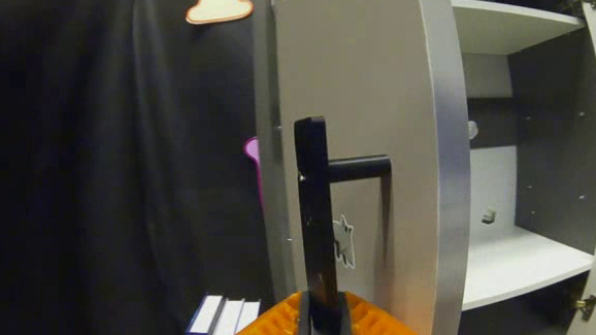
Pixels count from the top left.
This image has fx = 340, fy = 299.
1. The shoe cabinet at 519,258 — depth? Round it.
48cm
2. The small boxes at 220,326 — depth? Round it.
50cm
3. The surface at 101,311 — depth? Round it.
53cm
4. The black cloth at 75,135 — depth? Round it.
54cm
5. The surface at 428,206 — depth? Round it.
11cm
6. The surface at 319,214 — depth? Round it.
11cm
7. What depth would a depth sensor at the camera report for the surface at 166,253? Round it.
82cm
